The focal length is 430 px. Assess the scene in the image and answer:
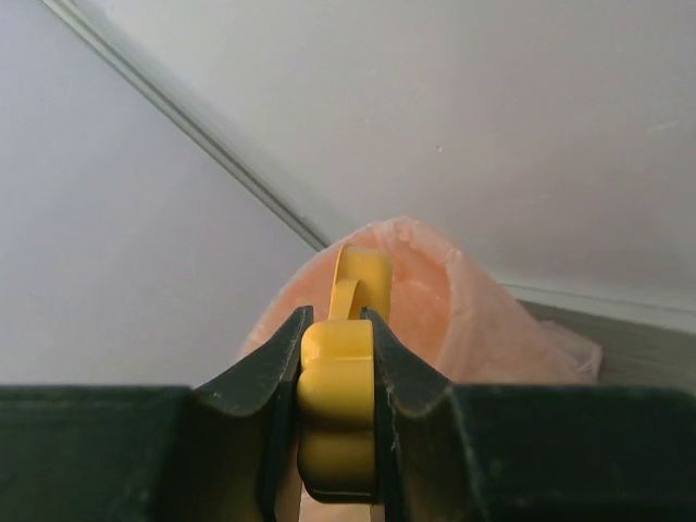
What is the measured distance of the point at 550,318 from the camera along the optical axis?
0.489 metres

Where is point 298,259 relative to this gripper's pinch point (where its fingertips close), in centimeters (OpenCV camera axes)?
(-9.1, -3.2, 77.0)

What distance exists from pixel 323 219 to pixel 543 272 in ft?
1.427

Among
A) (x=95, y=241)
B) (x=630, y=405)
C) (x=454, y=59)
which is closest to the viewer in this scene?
(x=630, y=405)

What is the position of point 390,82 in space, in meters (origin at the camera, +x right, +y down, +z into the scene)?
(0.045, -0.170, 0.394)

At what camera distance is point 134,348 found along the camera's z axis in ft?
2.516

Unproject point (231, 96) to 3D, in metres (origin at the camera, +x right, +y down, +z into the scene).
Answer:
(-0.161, -0.246, 0.617)

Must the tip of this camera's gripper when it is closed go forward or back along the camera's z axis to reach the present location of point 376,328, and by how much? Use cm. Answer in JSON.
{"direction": "back", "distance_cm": 3.1}

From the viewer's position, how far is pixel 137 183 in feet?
2.442

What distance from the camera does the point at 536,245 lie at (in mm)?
467

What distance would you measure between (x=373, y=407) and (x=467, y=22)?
0.989 feet

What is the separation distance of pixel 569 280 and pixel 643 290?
0.077 m

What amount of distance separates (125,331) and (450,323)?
26.96 inches

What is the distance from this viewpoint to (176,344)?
2.638 feet

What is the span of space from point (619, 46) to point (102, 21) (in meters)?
0.724

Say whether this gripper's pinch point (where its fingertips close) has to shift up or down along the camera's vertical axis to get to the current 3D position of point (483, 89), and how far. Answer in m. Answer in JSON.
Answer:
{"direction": "up", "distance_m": 0.158}

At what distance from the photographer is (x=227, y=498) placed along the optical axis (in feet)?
0.171

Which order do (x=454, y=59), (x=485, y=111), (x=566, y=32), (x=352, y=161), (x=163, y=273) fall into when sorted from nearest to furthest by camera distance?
(x=566, y=32) < (x=454, y=59) < (x=485, y=111) < (x=352, y=161) < (x=163, y=273)

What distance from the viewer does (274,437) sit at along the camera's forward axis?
68mm

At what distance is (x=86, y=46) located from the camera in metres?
0.688

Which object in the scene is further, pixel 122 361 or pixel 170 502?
pixel 122 361

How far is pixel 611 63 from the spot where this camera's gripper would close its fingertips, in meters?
0.247

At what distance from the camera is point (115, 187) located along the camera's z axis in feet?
2.389

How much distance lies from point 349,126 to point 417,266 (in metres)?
0.216

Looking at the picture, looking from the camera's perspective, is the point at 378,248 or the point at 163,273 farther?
the point at 163,273

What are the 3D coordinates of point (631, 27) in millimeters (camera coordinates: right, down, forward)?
(163, -134, 239)

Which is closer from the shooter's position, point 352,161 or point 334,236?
point 352,161
